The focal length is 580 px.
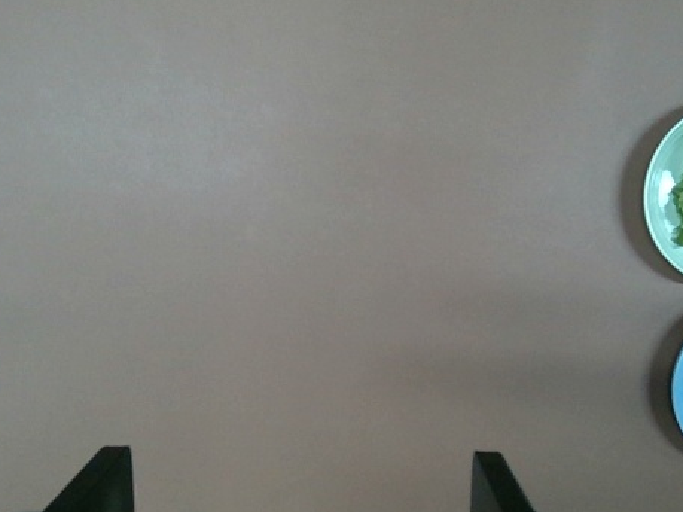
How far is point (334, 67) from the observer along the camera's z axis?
1.997ft

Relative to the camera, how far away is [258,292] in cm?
62.9

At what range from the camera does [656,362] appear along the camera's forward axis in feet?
2.081

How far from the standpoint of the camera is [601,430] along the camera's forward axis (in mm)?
640

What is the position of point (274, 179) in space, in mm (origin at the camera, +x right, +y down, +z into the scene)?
(-72, -82, 619)

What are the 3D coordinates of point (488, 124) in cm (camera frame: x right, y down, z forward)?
(15.6, -14.0, 61.3)

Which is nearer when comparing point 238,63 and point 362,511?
point 238,63

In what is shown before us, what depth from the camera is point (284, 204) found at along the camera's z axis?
621 mm

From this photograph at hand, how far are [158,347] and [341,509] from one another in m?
0.275

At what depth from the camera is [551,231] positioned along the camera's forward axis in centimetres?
62.2

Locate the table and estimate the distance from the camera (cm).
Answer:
[302,480], 64.6 cm

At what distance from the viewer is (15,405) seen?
0.641 metres

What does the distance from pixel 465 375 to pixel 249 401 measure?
24.1 cm

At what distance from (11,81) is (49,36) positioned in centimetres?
6.3

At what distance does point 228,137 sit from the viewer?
2.019 ft

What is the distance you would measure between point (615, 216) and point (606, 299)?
91 millimetres
